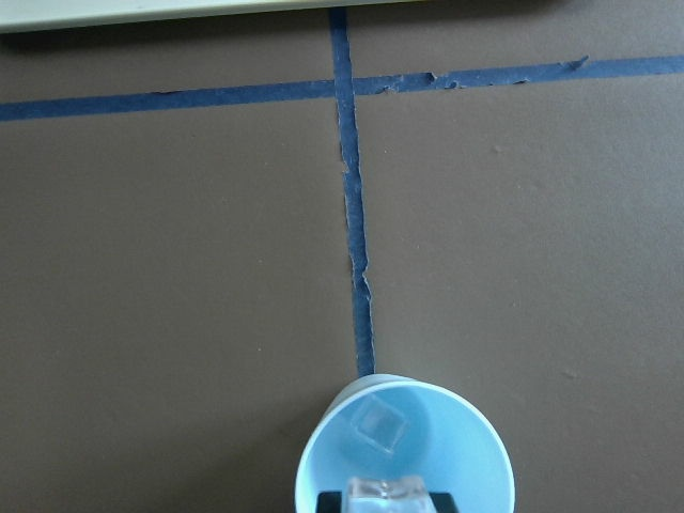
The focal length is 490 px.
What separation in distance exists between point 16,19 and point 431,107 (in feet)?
0.733

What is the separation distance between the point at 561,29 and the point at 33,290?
317mm

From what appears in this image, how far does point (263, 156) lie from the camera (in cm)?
26.4

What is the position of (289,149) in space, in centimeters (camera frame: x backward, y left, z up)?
(-26.5, 2.9, 5.7)

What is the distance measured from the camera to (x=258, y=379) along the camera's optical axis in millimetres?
256

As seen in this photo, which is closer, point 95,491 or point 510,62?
point 95,491

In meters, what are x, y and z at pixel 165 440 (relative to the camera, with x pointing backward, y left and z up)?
(-0.252, 0.091, -0.095)

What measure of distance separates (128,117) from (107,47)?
41 millimetres

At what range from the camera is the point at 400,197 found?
26.4 cm

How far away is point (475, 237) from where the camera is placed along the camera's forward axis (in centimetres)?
26.4

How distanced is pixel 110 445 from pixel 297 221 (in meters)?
0.149

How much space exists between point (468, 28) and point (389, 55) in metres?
0.046

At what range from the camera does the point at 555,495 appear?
0.254 meters

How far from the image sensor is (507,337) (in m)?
0.260

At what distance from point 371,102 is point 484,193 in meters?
0.079

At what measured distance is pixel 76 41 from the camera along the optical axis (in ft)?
0.876

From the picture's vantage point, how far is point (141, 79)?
0.873 ft

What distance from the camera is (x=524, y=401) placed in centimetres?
25.7

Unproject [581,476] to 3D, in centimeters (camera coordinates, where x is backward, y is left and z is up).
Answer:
(-25.5, -12.3, -11.4)
